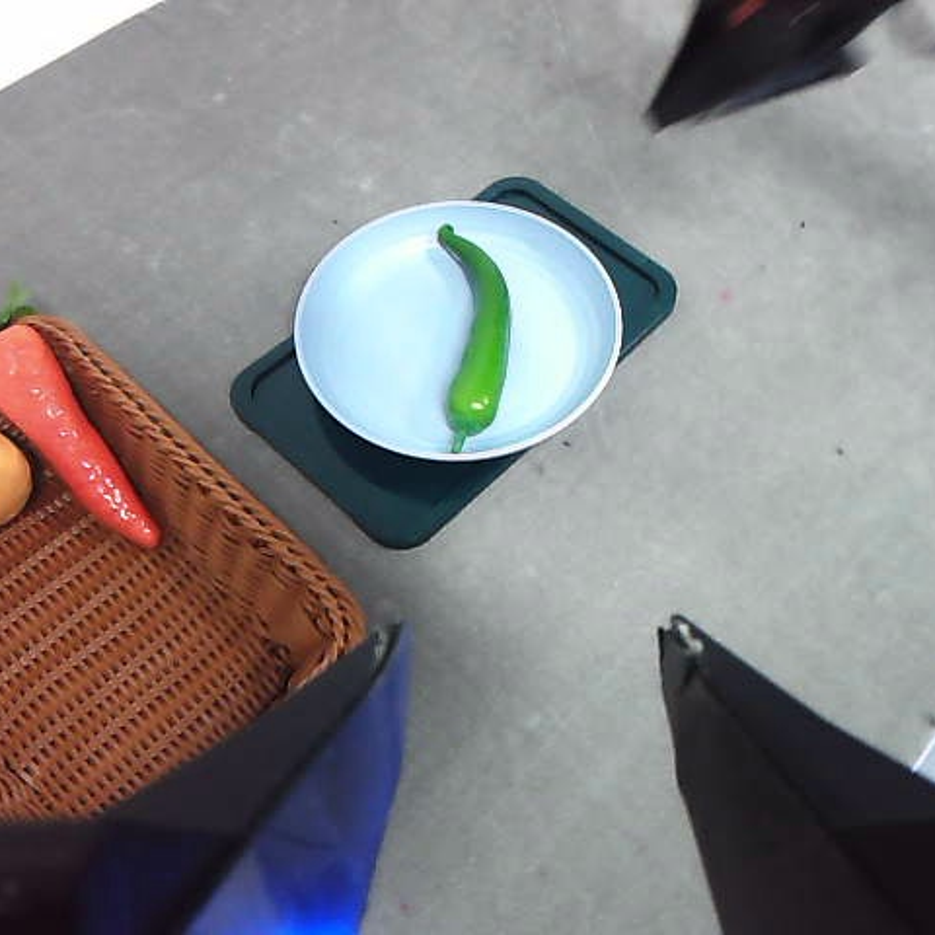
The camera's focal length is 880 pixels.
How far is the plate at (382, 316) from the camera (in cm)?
53.9
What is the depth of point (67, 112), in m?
0.668
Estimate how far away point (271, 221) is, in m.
0.624
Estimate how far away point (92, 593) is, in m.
0.468
